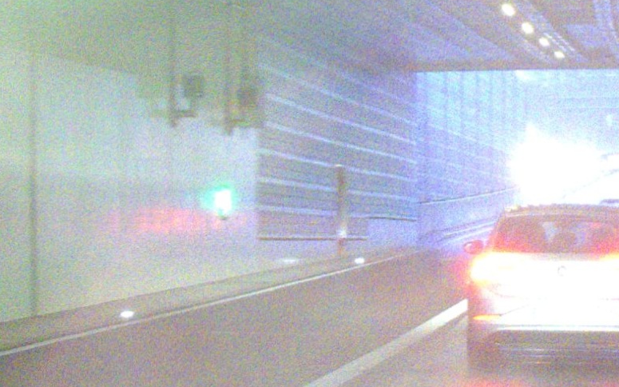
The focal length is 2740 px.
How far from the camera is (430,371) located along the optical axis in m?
23.3

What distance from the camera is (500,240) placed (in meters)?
23.1

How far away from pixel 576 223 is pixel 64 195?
10067 millimetres

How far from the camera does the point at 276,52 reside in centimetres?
4828

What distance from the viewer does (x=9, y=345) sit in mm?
25834

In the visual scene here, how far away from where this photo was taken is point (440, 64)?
241 feet

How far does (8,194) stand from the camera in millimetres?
29517

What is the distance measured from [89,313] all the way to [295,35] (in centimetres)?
1817

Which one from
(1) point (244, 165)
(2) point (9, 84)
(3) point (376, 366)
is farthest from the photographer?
(1) point (244, 165)

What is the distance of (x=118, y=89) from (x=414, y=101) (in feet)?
113

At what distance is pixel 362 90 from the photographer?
59785 millimetres

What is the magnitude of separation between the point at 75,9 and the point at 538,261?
434 inches

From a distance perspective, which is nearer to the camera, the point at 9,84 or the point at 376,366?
the point at 376,366

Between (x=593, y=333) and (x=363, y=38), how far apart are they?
37.4 meters

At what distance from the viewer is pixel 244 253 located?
44690 millimetres

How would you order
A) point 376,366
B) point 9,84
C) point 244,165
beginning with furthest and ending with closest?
point 244,165 > point 9,84 > point 376,366

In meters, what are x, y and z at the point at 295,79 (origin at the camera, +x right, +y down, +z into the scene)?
(-0.25, -2.07, 50.22)

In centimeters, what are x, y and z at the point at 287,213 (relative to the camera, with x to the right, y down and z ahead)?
(-40, 36, 4935)

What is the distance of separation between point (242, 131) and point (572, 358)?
22.1 meters

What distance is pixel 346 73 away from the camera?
57.4 m

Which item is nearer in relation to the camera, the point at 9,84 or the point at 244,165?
the point at 9,84

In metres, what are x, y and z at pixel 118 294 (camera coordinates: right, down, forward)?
(-2.41, 1.27, 34.94)
